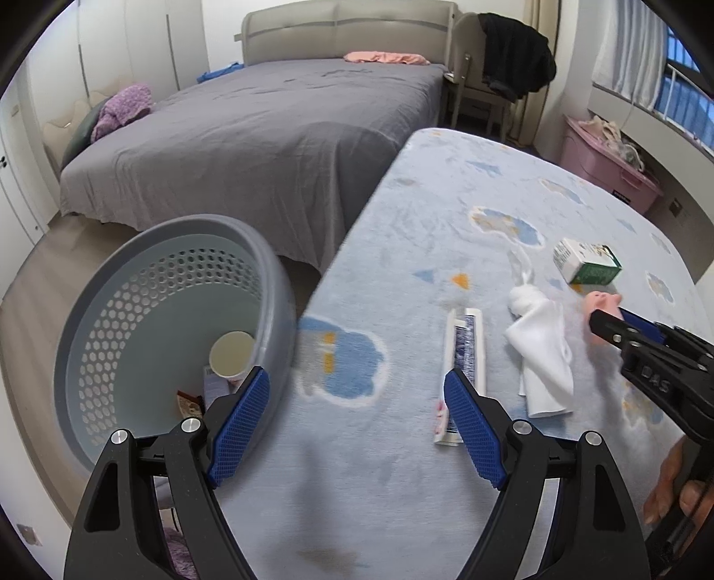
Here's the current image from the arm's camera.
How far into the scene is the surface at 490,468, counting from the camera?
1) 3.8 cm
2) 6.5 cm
2) 6.5 cm
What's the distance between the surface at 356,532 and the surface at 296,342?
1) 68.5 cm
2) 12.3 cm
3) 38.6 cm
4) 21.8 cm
2) 12.3 cm
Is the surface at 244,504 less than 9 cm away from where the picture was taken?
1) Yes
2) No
2) No
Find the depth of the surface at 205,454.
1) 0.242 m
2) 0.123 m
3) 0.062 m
3) 0.062 m
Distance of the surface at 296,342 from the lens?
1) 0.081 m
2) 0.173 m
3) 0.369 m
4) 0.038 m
2) 0.173 m
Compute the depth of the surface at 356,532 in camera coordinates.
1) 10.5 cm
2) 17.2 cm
1) 10.5 cm
